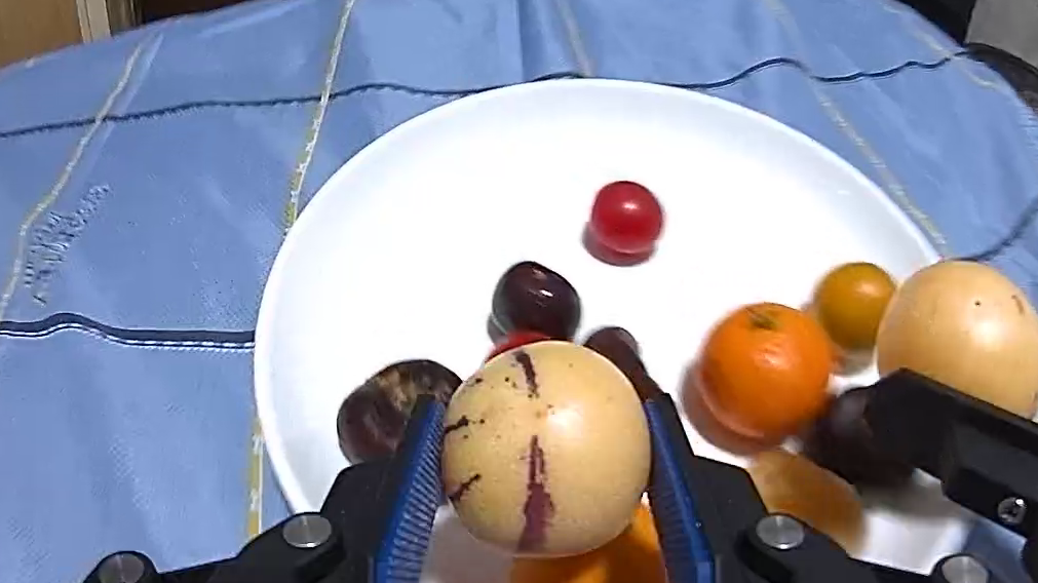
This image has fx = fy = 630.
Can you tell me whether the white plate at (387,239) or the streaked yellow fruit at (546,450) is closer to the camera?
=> The closer one is the streaked yellow fruit.
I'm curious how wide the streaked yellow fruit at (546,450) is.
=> Around 0.036 m across.
